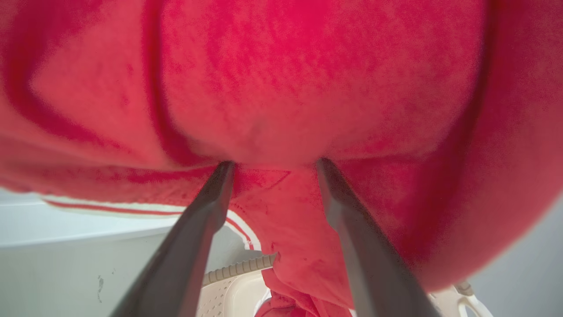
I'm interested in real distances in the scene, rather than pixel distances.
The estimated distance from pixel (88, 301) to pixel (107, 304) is thirty-four millimetres.
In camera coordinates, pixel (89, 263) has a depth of three hundred thirty-one millimetres.
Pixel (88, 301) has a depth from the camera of three hundred twenty-three millimetres.
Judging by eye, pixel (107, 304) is three hundred twenty millimetres from the camera.
